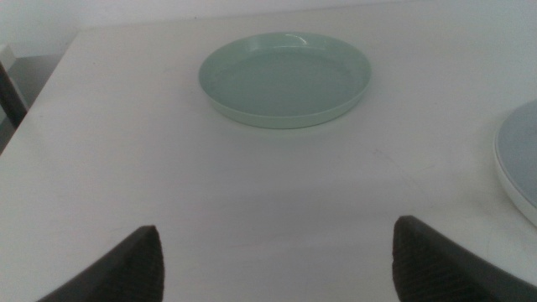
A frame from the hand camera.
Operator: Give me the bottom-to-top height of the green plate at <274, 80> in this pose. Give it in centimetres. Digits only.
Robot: 1.6
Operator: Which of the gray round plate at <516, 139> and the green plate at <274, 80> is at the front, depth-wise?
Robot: gray round plate
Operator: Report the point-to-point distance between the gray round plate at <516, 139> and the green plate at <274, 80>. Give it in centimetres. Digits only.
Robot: 24.4
